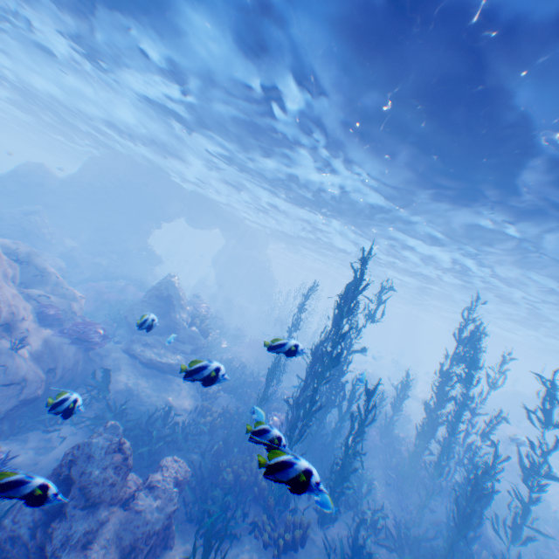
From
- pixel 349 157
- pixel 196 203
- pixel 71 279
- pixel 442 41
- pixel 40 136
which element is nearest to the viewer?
pixel 442 41

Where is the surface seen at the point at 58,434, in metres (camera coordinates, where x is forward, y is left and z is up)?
(8.80, 6.94, -4.88)

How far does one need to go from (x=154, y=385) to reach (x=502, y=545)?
52.2ft

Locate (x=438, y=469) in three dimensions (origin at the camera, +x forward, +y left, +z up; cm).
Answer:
(997, -569, -678)

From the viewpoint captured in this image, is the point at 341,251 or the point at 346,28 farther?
the point at 341,251

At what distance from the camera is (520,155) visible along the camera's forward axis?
8.16m

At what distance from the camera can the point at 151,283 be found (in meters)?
30.9

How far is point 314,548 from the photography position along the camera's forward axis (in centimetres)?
757

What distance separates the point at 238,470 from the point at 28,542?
5478 millimetres

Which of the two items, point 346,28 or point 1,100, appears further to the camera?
point 1,100

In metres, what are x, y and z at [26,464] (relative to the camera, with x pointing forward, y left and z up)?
(7.64, 6.91, -5.05)

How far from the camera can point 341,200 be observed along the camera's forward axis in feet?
54.9

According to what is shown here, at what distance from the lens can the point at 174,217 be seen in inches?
1194

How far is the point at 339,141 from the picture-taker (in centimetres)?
1108

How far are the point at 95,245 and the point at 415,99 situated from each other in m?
29.1

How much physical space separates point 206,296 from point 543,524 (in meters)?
36.1

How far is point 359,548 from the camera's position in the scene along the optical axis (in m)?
7.63

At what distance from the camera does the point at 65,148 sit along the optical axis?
3778 centimetres

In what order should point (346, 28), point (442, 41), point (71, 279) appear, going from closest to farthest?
point (442, 41)
point (346, 28)
point (71, 279)

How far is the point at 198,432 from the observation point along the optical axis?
10.5 m

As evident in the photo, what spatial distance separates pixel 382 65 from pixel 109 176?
89.5 ft

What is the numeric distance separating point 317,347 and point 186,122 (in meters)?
13.6

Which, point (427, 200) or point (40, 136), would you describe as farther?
point (40, 136)
